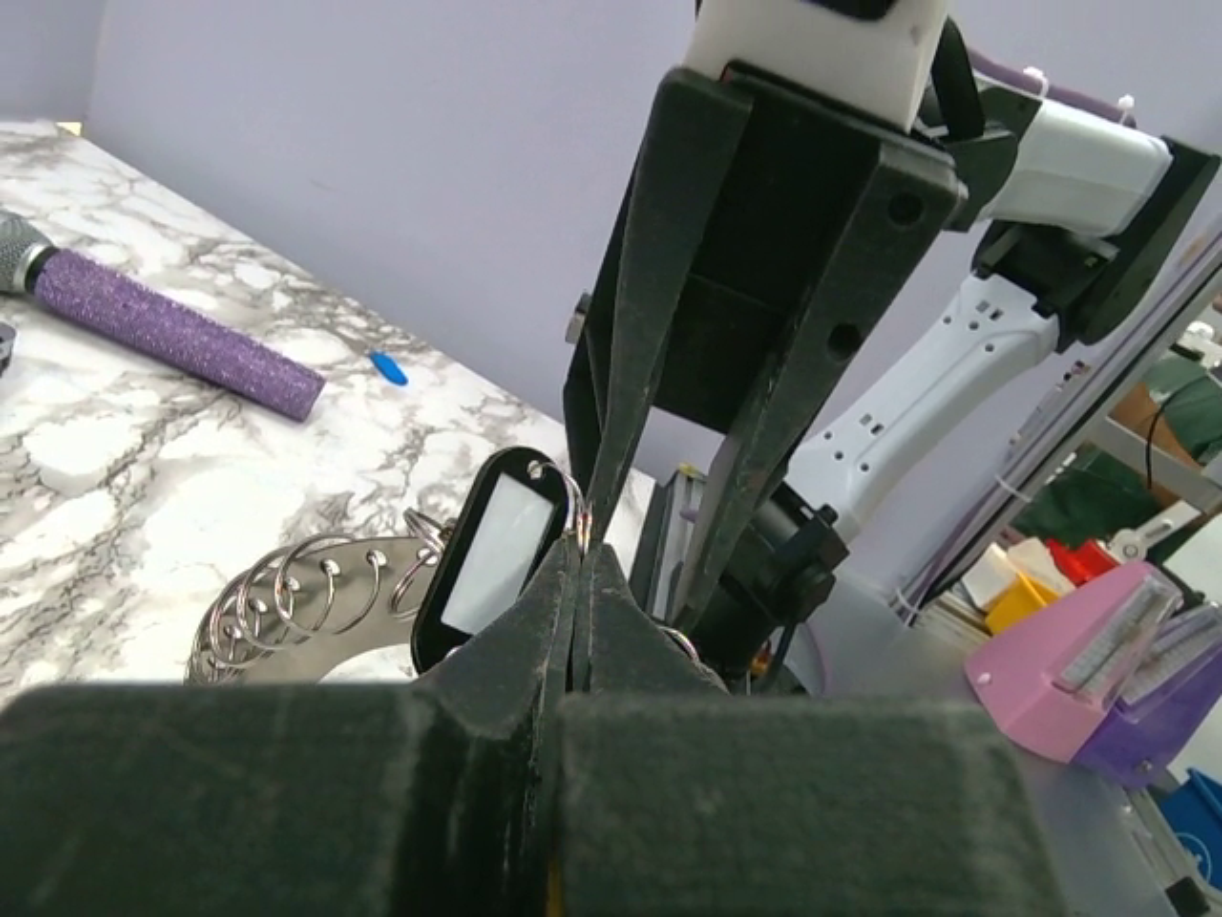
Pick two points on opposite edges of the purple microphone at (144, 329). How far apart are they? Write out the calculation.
Physical size ≈ 4.0 cm
Endpoints: (135, 348), (163, 296)
Size in pixels = √((163 − 135)² + (348 − 296)²) = 59 px
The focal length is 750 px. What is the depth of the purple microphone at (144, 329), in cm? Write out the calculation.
Depth = focal length × physical size / size in pixels = 750 × 4.0 / 59 = 50.8 cm
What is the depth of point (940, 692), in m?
0.727
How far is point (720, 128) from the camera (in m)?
0.167
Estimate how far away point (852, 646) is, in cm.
71.1
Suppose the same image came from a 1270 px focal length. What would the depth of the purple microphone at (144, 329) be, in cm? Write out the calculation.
Depth = focal length × physical size / size in pixels = 1270 × 4.0 / 59 = 86.1 cm
